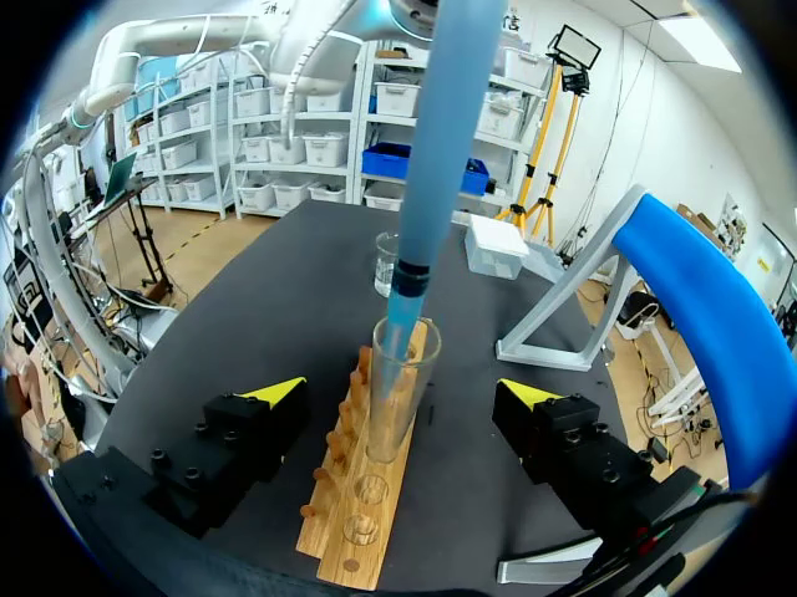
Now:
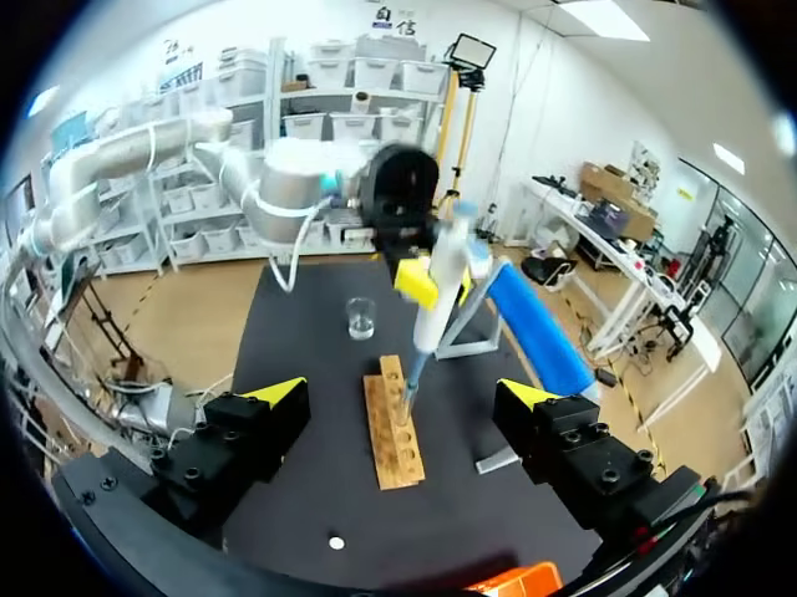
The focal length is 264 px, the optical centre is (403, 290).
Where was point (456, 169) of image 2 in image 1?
[552, 176]
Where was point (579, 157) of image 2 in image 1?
[675, 197]
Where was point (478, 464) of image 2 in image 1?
[504, 566]
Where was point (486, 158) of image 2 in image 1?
[583, 176]
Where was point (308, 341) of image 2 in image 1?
[309, 279]
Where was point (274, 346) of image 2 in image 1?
[264, 274]
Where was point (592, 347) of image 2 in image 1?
[653, 412]
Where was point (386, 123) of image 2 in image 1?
[483, 108]
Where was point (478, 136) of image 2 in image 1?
[578, 149]
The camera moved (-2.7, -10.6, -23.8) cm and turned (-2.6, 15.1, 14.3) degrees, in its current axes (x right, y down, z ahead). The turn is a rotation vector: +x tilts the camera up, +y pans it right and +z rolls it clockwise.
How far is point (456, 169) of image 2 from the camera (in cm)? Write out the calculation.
Same point in image 1: (552, 176)
Lens distortion: too large to triangulate
Depth ≈ 188.9 cm
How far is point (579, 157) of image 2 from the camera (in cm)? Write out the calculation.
Same point in image 1: (675, 197)
Lens distortion: too large to triangulate
Depth ≈ 236.2 cm
